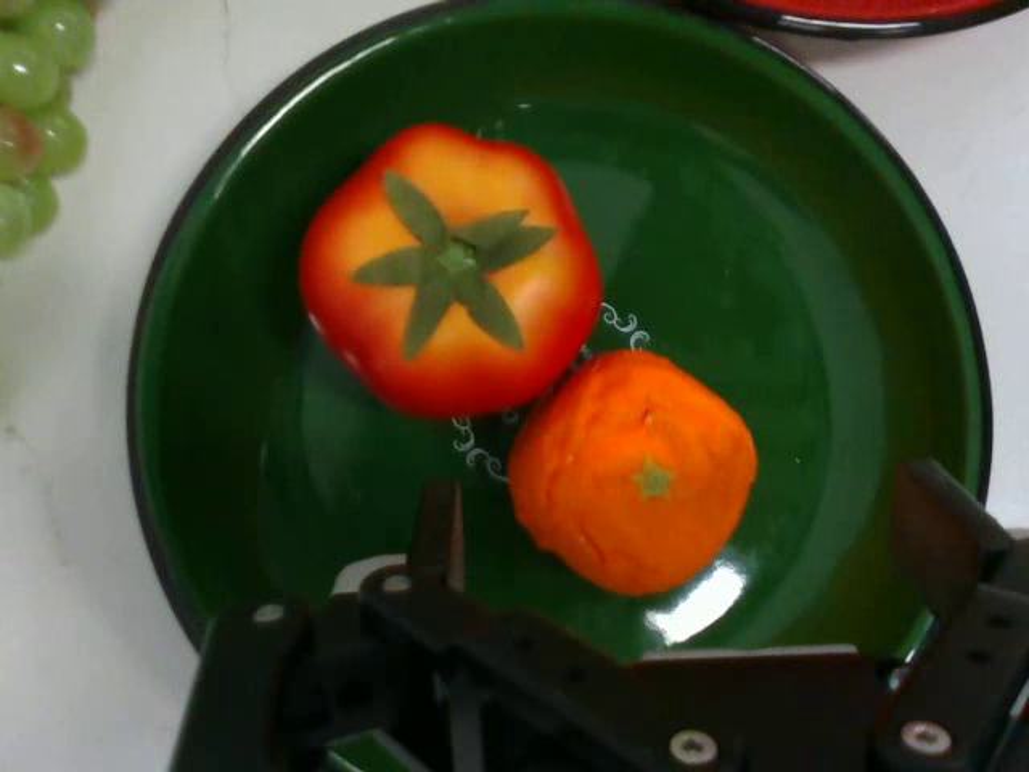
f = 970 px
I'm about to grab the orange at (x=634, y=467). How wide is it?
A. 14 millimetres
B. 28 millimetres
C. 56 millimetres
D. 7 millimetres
C.
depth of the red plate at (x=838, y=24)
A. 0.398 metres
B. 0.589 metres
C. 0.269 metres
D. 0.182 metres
C.
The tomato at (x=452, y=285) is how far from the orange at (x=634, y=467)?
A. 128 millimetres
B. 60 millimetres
B.
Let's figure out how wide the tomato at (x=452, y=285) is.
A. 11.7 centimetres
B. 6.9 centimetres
B.
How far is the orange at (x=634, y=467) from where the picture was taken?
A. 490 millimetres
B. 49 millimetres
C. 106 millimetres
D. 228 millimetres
D.
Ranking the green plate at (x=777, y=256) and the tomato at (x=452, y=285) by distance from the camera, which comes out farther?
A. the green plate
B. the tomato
A.
